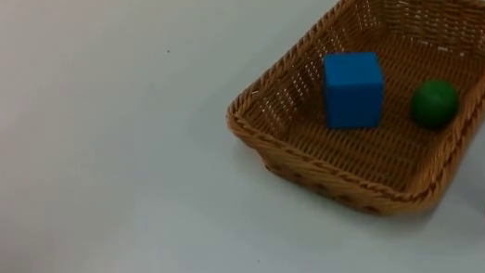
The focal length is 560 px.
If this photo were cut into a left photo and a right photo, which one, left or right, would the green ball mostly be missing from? left
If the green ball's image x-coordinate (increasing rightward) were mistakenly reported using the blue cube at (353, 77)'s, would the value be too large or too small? too small
